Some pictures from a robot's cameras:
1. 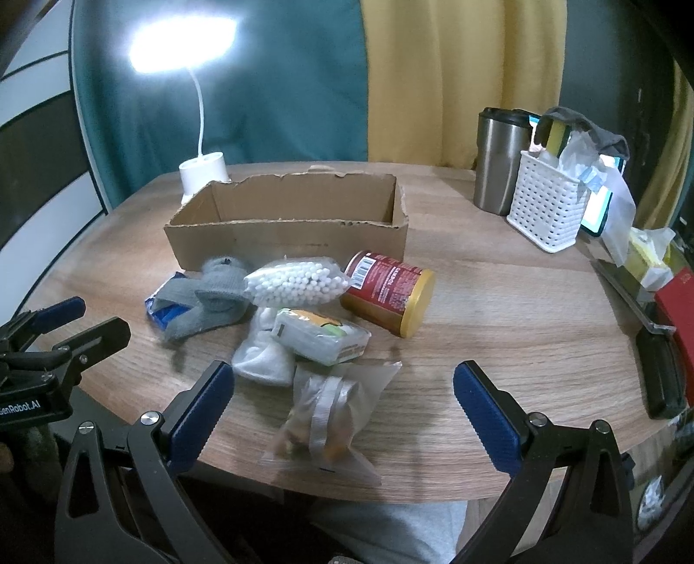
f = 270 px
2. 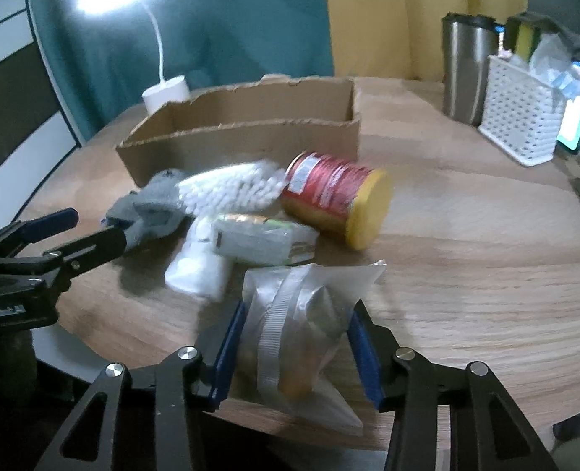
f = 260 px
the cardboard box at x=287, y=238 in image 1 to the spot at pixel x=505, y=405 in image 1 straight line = 8.2 in
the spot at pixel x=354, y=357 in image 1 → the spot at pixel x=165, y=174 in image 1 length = 30.8 in
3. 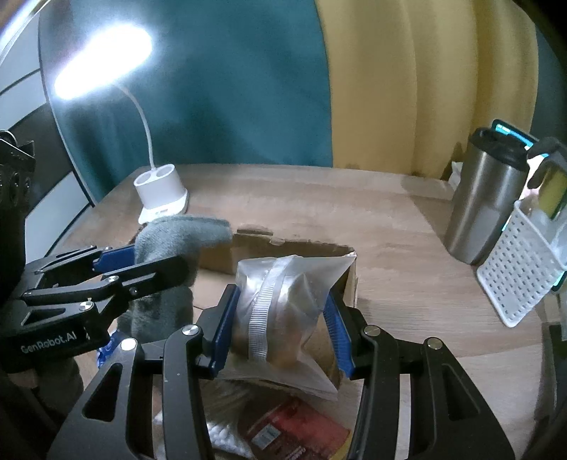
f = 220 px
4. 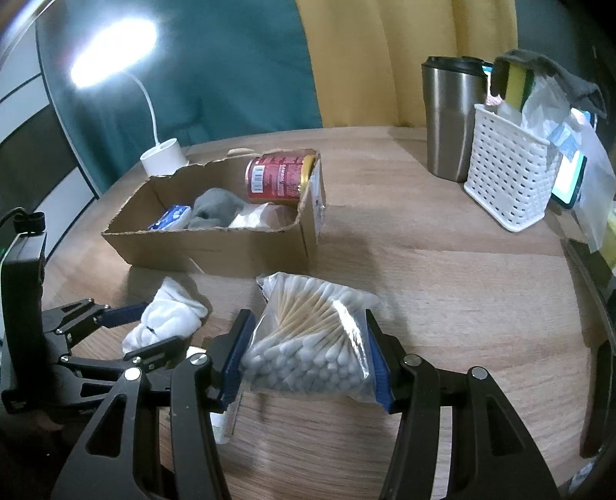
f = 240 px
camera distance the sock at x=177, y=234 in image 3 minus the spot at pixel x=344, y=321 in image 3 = 2.0 in
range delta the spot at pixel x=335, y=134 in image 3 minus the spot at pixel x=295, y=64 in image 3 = 3.3 in
